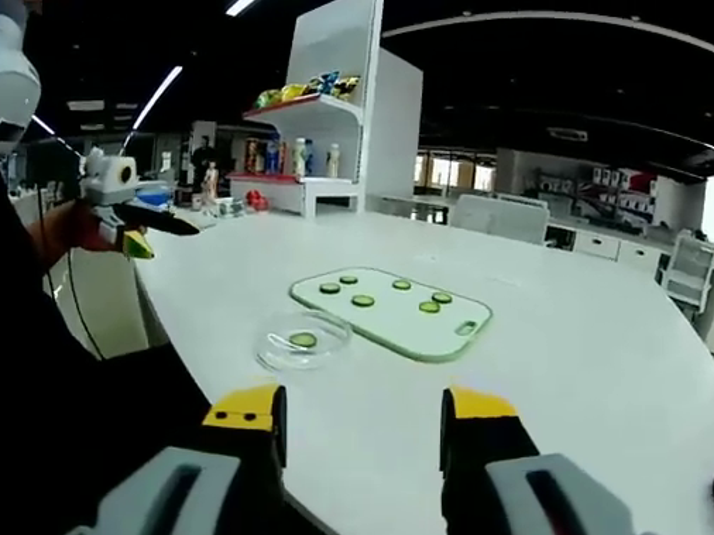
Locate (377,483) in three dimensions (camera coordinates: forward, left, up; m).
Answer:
(0.163, -0.012, -0.147)

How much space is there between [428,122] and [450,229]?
526.8 centimetres

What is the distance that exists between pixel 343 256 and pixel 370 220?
581 millimetres

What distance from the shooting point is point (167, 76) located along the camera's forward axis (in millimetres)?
3471

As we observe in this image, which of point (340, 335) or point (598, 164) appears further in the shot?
point (598, 164)

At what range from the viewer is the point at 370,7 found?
3.774ft

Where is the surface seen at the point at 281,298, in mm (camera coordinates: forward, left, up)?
(443, 115, -48)

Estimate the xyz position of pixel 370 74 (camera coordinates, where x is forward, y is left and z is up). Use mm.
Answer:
(1274, -60, 973)

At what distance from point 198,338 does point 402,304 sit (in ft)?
0.954

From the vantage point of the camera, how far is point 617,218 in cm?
391.9

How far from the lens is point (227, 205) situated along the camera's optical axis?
1140mm

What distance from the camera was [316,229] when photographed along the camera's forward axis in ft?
3.186

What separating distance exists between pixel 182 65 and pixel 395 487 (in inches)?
207.83

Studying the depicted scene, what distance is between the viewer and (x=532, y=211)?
3.551 feet

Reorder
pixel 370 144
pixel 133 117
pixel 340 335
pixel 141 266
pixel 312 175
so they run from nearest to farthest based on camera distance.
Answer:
pixel 340 335 < pixel 141 266 < pixel 312 175 < pixel 370 144 < pixel 133 117

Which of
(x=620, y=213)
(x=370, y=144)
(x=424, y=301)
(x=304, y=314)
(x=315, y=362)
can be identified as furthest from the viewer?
(x=620, y=213)

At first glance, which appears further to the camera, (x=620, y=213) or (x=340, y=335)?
(x=620, y=213)

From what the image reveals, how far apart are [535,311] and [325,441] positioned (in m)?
0.402

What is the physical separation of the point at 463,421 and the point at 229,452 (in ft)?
0.229

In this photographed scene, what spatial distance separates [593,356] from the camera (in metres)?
0.290

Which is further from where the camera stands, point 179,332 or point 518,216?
point 518,216

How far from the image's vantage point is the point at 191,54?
2.983 m

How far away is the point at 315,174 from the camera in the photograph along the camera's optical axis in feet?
4.993
